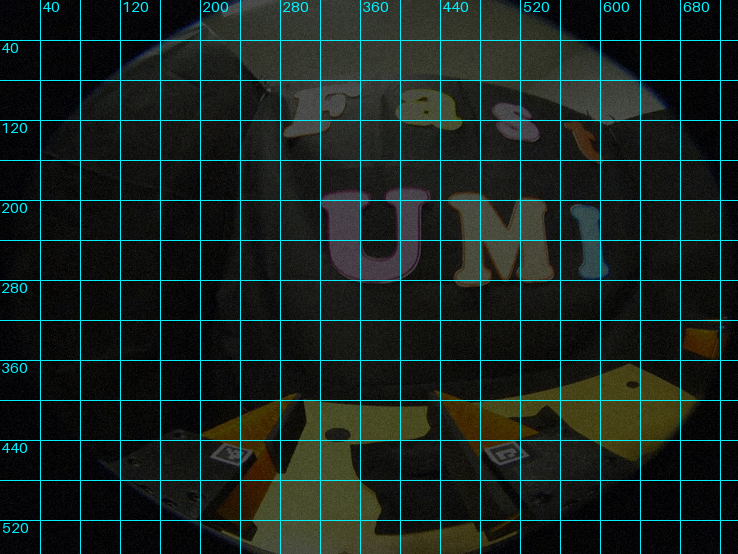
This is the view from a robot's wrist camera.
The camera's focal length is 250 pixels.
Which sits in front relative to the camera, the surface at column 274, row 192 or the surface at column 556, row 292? The surface at column 556, row 292
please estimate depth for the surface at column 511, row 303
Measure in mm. 621 millimetres
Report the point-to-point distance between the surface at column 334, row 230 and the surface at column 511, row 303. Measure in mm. 569 millimetres
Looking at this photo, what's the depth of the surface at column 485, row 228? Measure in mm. 619 millimetres
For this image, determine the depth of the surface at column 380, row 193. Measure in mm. 658 millimetres
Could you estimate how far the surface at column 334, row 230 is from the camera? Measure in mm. 679 millimetres
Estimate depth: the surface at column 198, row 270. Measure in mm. 568 millimetres
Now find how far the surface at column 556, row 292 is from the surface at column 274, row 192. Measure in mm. 982 millimetres
